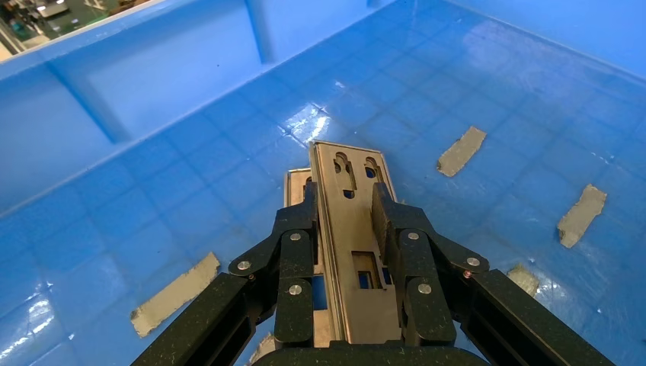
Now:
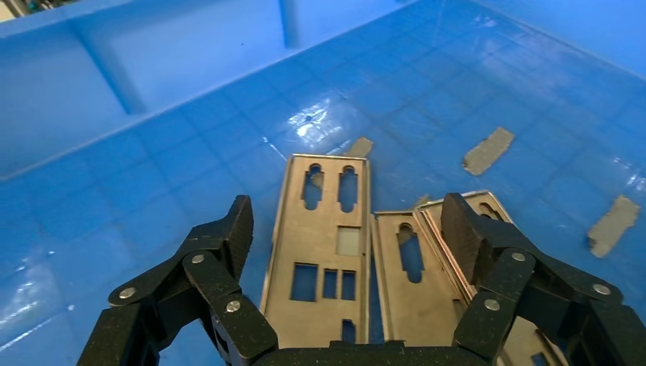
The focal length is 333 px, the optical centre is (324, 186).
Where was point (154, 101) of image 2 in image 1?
[137, 128]
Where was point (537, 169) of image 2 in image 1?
[509, 166]
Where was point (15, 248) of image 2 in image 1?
[15, 283]
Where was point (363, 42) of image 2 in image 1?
[338, 50]
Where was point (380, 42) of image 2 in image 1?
[354, 49]
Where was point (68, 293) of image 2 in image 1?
[69, 323]
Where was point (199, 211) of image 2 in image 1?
[187, 233]
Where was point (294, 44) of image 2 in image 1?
[269, 59]
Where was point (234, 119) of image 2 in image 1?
[216, 139]
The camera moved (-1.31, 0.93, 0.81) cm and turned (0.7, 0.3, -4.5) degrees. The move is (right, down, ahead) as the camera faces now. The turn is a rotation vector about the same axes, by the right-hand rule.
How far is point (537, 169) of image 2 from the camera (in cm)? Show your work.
Same point in image 1: (509, 166)
Lens distortion: small
Corrected for the turn = (509, 166) rotated by (-0.7, -0.3, 4.5) degrees = (507, 185)
Shift in x = 507 − 537 = -30 px
Pixels from centre = 507 − 324 = 183 px
Depth = (focal length × move right − pixels from centre × move ahead) ÷ shift = (333 × (-1.31) − 183 × 0.81) ÷ (-30) = (-436.23 − 148.23) ÷ (-30) = -584.46 ÷ (-30) = 19.5 cm
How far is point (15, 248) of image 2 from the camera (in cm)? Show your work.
Same point in image 1: (15, 283)
Lens distortion: small
Corrected for the turn = (15, 283) rotated by (-0.7, -0.3, 4.5) degrees = (4, 263)
Shift in y = 263 − 248 = 15 px
Pixels from centre = 263 − 186 = 77 px
Depth = (focal length × move down − pixels from centre × move ahead) ÷ shift = (333 × 0.93 − 77 × 0.81) ÷ 15 = (309.69 − 62.37) ÷ 15 = 247.32 ÷ 15 = 16.5 cm
